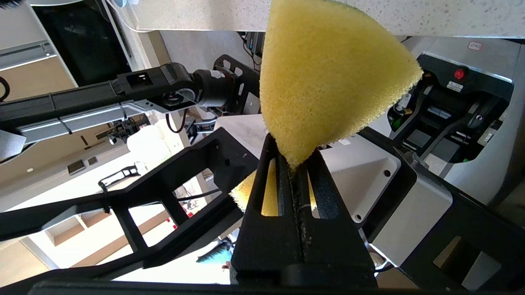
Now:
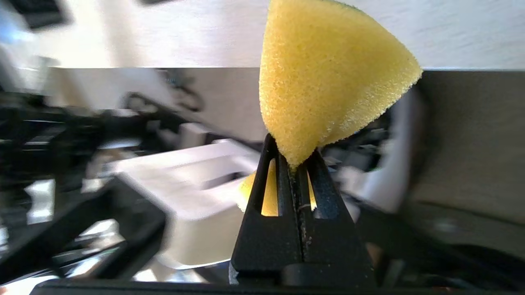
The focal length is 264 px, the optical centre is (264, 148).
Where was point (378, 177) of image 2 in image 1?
[465, 168]
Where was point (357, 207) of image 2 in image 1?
[450, 197]
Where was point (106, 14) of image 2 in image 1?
out of view
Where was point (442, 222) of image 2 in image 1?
out of view
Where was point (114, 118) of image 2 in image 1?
[205, 78]
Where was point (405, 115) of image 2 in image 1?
[519, 102]
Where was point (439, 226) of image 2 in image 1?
out of view
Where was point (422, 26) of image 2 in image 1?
out of view
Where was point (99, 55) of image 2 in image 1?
[196, 18]
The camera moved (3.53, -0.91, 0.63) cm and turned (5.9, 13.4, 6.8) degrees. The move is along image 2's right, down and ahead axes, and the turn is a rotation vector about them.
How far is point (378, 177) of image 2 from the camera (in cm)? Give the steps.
Same point in image 1: (465, 168)
Lens distortion: small
Corrected for the turn = (465, 168) rotated by (-5.9, -13.4, -6.8) degrees = (384, 173)
Shift in x = 384 − 378 = 6 px, too small to triangulate
Depth by eye ≈ 103.8 cm
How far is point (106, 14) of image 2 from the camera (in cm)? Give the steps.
Same point in image 1: out of view, so can't triangulate
Depth by eye ≈ 51.8 cm
